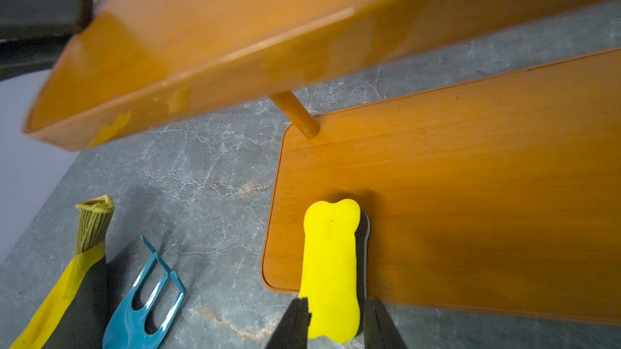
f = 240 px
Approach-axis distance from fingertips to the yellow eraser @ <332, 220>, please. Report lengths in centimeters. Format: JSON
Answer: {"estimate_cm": 6.0}
